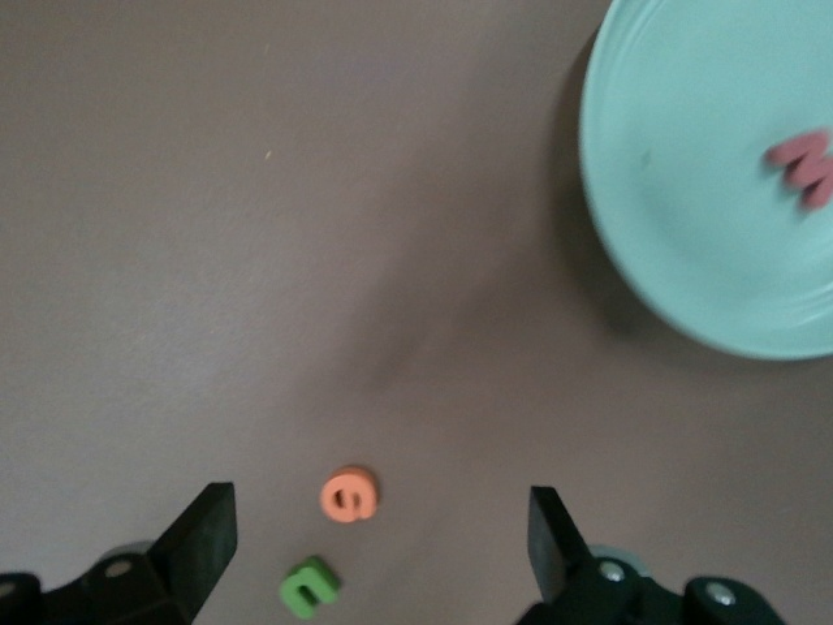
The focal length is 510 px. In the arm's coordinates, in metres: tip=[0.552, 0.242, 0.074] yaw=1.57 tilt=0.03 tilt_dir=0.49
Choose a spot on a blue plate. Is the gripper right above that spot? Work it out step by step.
Blue plate: pixel (698, 83)
Going straight down, the gripper lands at: (393, 414)
Gap right in the image ≈ 0.138 m
Gap up in the image ≈ 0.150 m
Image right, in the arm's axes = (cos(yaw), sin(yaw)) = (cos(1.57), sin(1.57)) = (0.001, 1.000)
Image up, in the arm's axes = (-sin(yaw), cos(yaw)) = (-1.000, 0.001)
Move = gap right · image right + gap up · image up = 0.138 · (0.001, 1.000) + 0.150 · (-1.000, 0.001) = (-0.150, 0.138) m
New position = tip + move = (0.552, 0.242) + (-0.150, 0.138) = (0.402, 0.380) m
Length of the move = √((-0.150)² + 0.138²) = 0.204 m
Lined up (within 0.02 m)? 0.204 ≥ 0.02, so no
